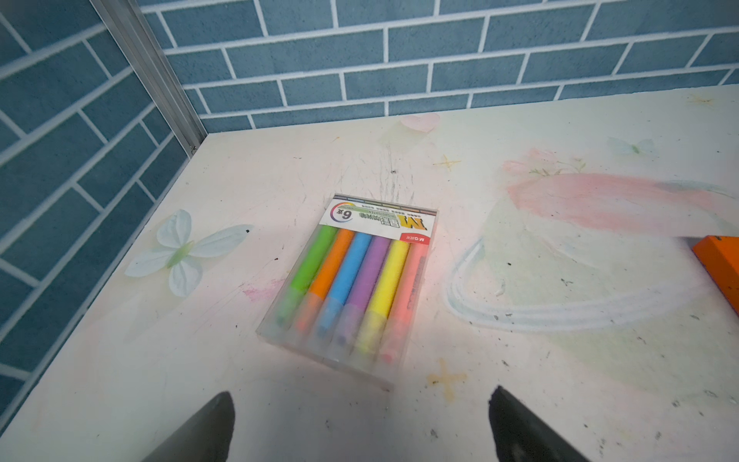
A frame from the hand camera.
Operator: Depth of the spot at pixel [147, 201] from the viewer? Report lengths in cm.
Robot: 37.2 cm
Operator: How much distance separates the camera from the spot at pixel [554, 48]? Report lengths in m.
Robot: 0.322 m
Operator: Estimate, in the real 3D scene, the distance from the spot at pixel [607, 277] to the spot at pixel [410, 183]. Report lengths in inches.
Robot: 7.0 in
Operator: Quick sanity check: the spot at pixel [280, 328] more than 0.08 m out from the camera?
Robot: yes
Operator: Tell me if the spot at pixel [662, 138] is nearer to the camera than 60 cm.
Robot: yes
